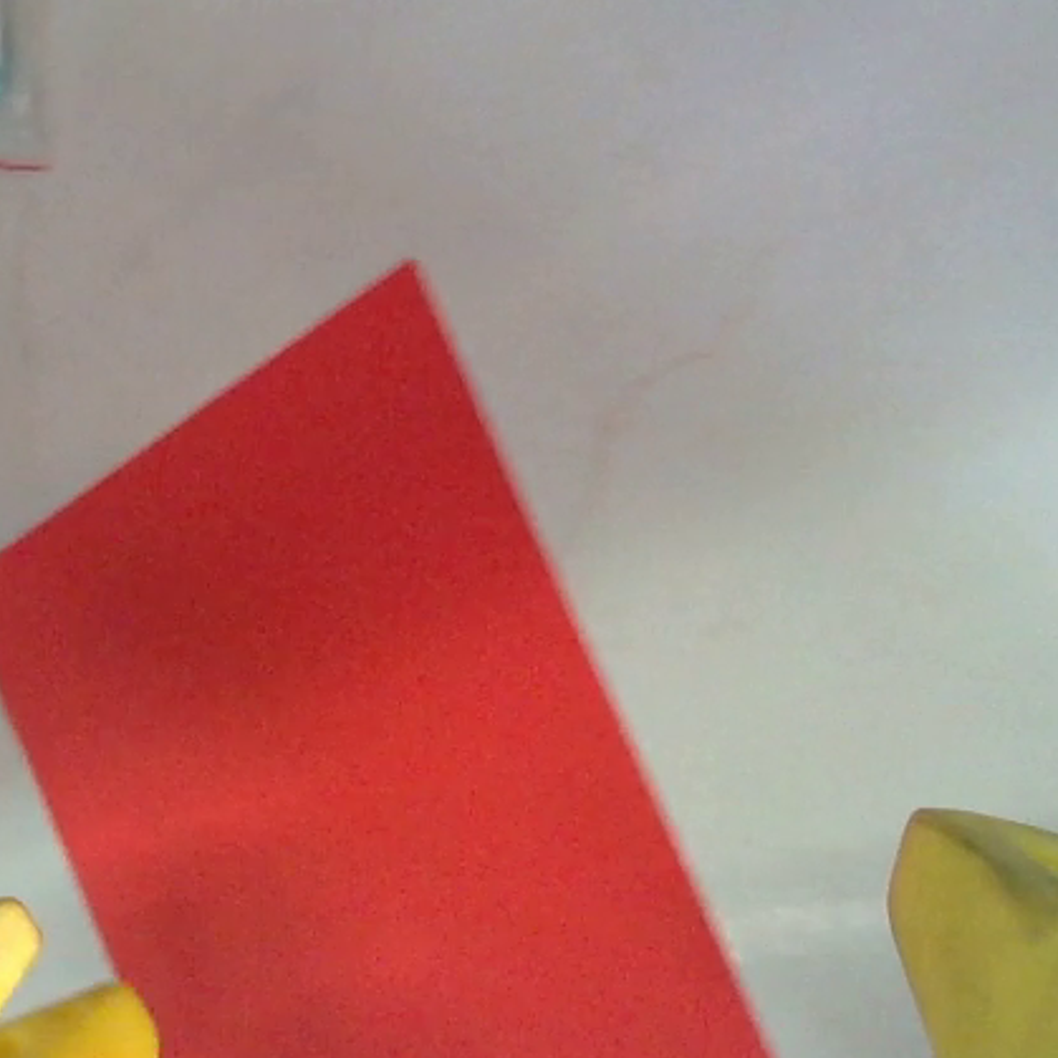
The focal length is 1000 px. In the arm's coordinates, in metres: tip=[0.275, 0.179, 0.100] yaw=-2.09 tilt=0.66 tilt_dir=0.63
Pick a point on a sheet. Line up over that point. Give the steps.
Sheet: at (342, 731)
Spot straight below the gripper: (730, 615)
Offset right in the image ≈ -0.083 m
Offset up in the image ≈ -0.043 m
Image right, in the arm's axes = (cos(yaw), sin(yaw)) = (cos(-2.09), sin(-2.09)) = (-0.496, -0.868)
Image up, in the arm's axes = (-sin(yaw), cos(yaw)) = (0.868, -0.496)
Move = offset right × image right + offset up × image up = -0.083 × (-0.496, -0.868) + (-0.043) × (0.868, -0.496) = (0.004, 0.093) m
Target = tip + move = (0.275, 0.179) + (0.004, 0.093) = (0.279, 0.272) m
Length of the move = √(0.004² + 0.093²) = 0.093 m
Lined up already (within 0.02 m)? 0.093 ≥ 0.02, so no
